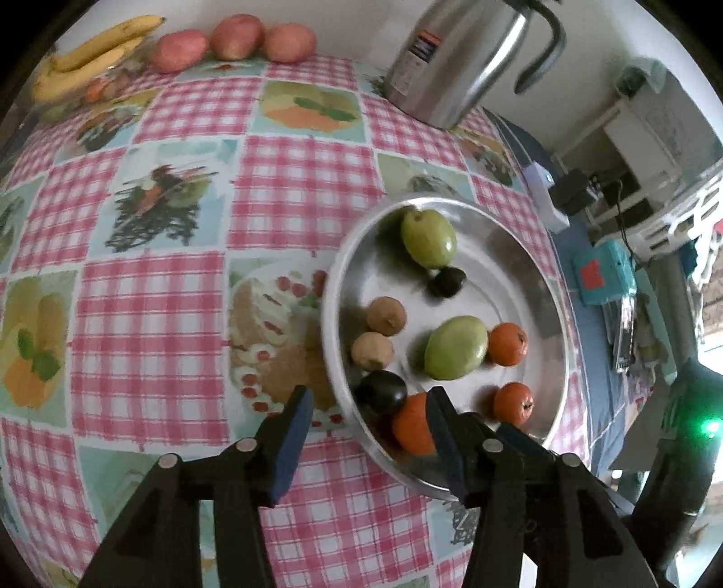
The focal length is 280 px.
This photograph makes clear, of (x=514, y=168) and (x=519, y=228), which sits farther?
(x=514, y=168)

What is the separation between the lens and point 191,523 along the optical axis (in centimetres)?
5.0

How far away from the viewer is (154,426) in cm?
12.3

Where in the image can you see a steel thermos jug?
(457,59)

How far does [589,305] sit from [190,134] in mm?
555

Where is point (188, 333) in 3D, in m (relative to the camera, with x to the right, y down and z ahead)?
(-0.111, 0.009, 0.148)

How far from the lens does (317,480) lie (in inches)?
5.97

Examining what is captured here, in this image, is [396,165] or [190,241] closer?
[190,241]

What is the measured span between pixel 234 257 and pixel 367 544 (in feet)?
0.712

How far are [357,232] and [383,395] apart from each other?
10.0 centimetres

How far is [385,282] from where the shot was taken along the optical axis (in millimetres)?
203

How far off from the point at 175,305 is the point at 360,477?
0.164m

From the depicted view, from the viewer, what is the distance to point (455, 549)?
0.522 ft

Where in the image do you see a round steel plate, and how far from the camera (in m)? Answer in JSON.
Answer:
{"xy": [533, 271], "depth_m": 0.238}

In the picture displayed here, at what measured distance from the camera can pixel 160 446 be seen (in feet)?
0.398

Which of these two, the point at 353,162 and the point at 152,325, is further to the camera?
the point at 353,162

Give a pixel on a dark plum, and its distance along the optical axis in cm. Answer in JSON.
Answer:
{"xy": [381, 392], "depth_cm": 15.5}

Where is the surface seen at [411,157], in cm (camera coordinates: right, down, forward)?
(4.8, -17.1, 25.8)

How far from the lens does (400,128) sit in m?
0.267

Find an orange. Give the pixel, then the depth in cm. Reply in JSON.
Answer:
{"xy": [414, 425], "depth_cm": 15.3}

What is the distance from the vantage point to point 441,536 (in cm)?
16.1
